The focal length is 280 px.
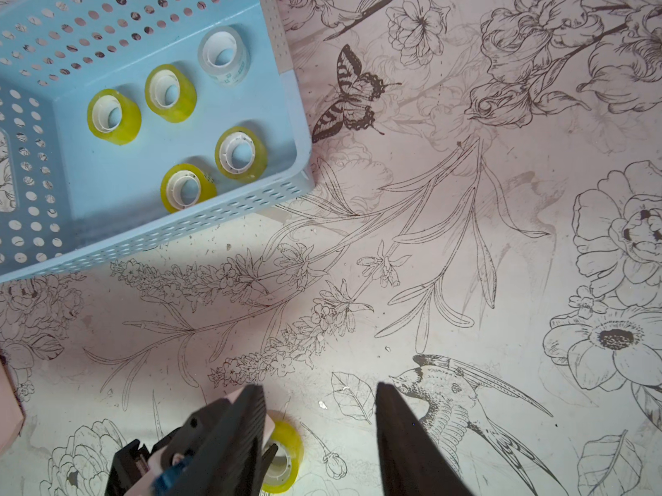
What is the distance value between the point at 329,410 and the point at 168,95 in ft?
1.10

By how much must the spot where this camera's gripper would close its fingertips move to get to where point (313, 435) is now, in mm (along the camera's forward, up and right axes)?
(158, -109, -13)

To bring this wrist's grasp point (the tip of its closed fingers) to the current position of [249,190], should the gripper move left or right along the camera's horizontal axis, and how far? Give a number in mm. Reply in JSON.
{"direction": "left", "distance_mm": 51}

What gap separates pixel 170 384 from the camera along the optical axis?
0.28 m

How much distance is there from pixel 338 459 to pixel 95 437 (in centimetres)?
25.7

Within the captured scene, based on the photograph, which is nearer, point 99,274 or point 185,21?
point 185,21

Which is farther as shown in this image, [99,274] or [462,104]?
[99,274]

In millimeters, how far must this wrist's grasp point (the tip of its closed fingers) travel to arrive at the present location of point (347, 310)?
160

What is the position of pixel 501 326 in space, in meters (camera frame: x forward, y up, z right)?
(0.237, -0.061, 0.141)

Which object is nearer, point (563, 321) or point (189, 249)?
point (563, 321)

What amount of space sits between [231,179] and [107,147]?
0.17m

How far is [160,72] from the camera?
26.7 centimetres

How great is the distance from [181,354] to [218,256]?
0.10 m

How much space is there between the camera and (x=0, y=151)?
0.32m

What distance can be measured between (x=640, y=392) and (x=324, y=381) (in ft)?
0.80

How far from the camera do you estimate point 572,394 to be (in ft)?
0.75

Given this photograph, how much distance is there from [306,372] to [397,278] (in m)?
0.12

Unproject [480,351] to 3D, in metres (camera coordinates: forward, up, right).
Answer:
(0.238, -0.080, 0.124)

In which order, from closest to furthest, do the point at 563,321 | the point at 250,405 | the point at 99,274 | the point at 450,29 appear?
the point at 250,405 → the point at 563,321 → the point at 450,29 → the point at 99,274

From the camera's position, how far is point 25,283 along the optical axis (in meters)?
0.30

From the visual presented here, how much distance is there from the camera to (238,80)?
10.83 inches

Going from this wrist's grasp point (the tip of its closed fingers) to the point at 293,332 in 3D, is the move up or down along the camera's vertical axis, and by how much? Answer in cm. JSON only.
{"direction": "down", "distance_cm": 2.5}

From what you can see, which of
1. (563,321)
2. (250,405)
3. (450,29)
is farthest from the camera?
(450,29)

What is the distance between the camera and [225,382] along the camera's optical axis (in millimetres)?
268

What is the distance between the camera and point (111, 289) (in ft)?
0.95

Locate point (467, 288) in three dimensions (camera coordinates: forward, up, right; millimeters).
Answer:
(242, -32, 116)

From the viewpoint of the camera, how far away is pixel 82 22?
0.24m
